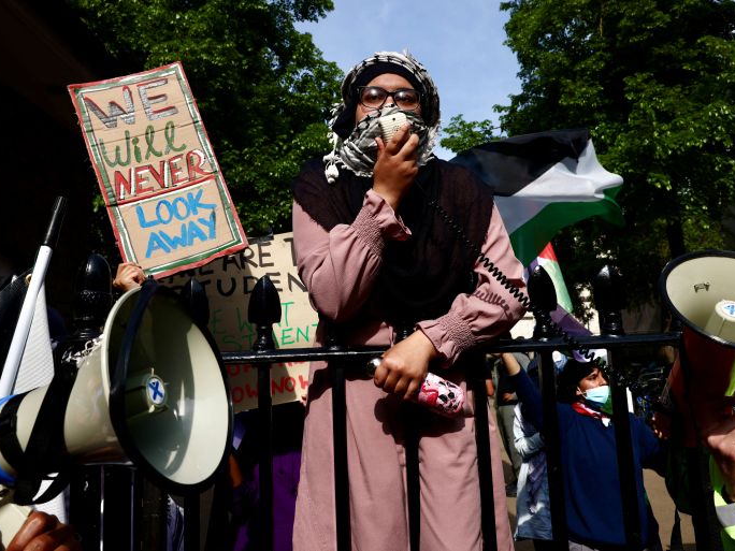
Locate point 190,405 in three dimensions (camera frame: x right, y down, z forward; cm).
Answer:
(-37, 27, 124)

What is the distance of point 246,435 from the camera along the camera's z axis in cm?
281

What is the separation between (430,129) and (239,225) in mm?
1832

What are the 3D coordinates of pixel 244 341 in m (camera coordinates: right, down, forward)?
(-0.73, 0.39, 3.53)

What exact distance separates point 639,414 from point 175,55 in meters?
8.91

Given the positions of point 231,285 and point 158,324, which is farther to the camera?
point 231,285

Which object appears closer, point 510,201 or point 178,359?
point 178,359

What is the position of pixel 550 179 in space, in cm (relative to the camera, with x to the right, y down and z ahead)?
(153, -80, 492)

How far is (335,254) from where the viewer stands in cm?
145

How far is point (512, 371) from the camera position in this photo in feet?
9.19

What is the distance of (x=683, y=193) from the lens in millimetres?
11415

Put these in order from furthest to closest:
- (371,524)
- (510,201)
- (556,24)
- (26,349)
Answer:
(556,24) > (510,201) > (26,349) > (371,524)

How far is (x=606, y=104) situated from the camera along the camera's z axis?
42.6 ft

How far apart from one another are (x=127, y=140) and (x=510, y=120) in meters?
13.0

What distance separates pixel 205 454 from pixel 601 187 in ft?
14.8

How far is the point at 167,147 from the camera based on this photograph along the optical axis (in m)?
3.60

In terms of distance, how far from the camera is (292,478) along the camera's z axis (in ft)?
8.70

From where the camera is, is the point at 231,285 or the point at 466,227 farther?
the point at 231,285

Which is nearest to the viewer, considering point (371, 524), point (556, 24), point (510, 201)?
point (371, 524)

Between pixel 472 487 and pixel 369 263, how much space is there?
0.61 metres

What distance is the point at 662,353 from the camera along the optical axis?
1259 cm

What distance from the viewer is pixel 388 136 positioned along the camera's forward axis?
5.41 feet

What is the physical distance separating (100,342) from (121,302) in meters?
0.08
